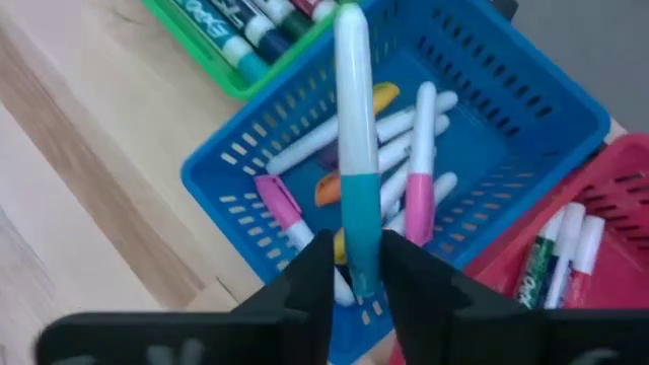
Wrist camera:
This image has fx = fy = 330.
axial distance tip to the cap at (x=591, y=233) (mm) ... 55
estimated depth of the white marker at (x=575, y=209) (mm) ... 173
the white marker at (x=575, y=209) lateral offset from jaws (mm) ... 122 to the right
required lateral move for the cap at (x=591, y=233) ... right
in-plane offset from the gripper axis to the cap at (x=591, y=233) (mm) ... 128 to the right; 28 down
